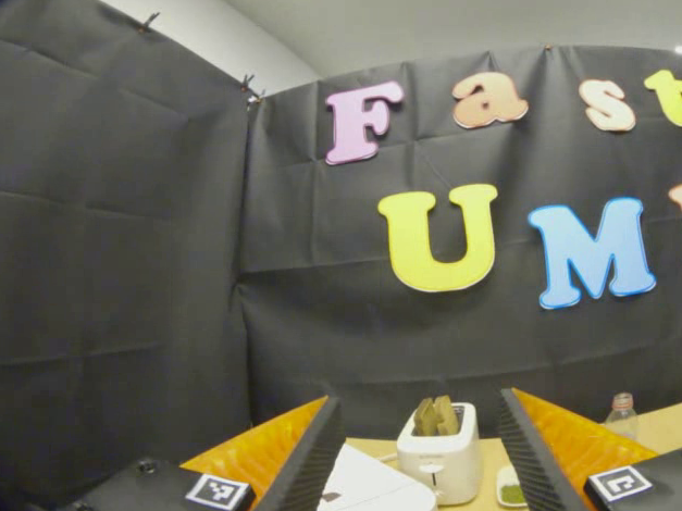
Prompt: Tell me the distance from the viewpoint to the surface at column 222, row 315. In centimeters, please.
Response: 115.6

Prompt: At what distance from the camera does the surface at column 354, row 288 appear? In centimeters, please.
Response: 105.8

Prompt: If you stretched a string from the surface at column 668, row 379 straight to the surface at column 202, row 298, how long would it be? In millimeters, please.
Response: 1473

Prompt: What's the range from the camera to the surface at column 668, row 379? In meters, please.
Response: 0.584

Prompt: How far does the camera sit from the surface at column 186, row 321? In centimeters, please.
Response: 102.3

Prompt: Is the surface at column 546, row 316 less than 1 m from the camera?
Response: Yep

